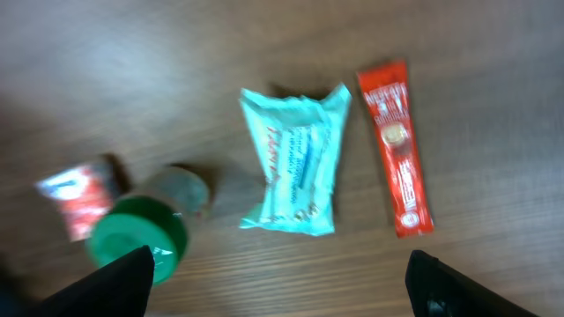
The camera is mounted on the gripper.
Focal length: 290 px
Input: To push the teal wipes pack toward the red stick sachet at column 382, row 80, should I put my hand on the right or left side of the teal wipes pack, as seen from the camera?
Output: Left.
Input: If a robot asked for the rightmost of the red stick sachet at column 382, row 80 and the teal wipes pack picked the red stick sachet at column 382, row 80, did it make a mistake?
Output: No.
